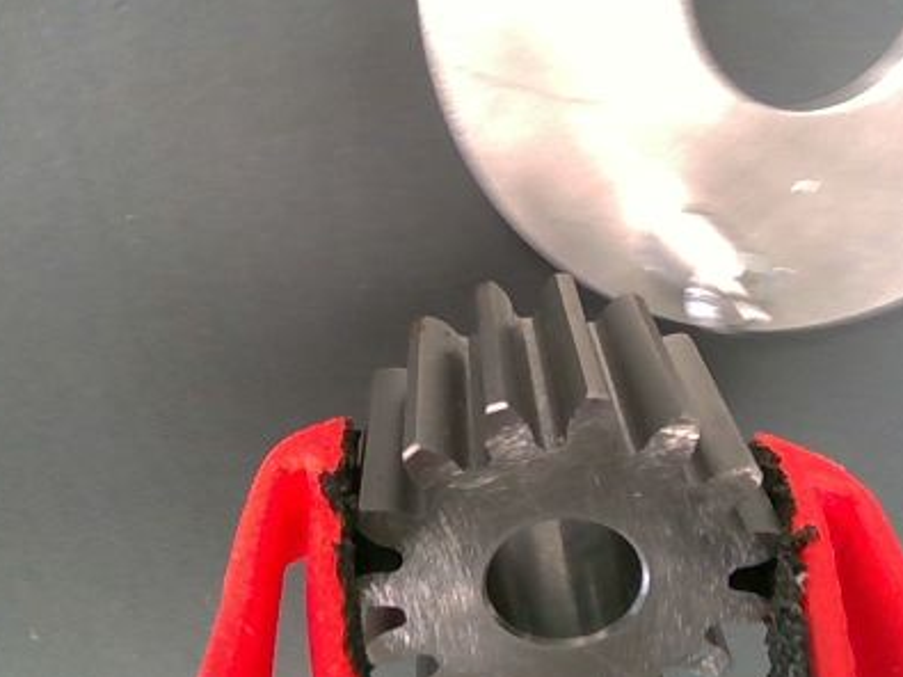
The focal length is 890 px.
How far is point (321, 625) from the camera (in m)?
0.072
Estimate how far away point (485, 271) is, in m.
0.166
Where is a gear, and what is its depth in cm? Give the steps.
Position in the image: (563, 479)
Edges: (359, 509), (764, 497)
Apparent size = √((764 − 359)² + (509 − 497)²) = 405 px
True size ≈ 3.8 cm
Distance from the camera = focal length × true size / apparent size = 890 × 3.8 / 405 = 8.4 cm
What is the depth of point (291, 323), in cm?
16.6
